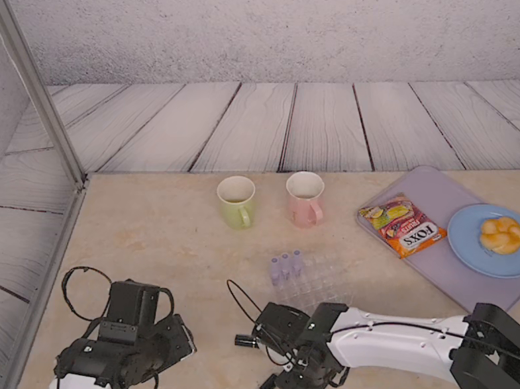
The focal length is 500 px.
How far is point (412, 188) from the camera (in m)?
1.210
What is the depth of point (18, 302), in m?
1.015
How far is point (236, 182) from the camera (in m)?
1.084
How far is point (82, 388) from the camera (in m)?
0.534
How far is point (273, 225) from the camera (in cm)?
113.2
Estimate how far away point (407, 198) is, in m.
1.175
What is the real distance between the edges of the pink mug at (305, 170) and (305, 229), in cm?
12.8
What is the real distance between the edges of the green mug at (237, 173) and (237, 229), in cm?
12.5
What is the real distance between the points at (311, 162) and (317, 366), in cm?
67.7
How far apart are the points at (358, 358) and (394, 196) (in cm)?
62.6
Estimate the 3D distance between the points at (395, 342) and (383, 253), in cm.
51.6
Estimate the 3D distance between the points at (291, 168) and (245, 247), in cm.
28.0
